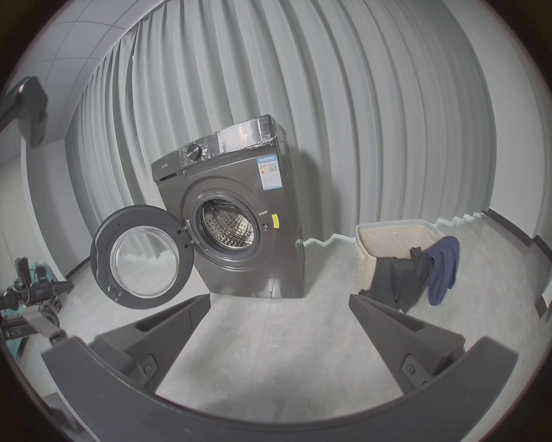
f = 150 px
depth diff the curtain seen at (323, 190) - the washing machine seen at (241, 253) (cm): 34
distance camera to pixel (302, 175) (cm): 104
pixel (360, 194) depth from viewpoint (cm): 104
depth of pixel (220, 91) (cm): 82
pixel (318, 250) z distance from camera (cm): 110
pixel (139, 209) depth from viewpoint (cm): 46
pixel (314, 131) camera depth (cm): 84
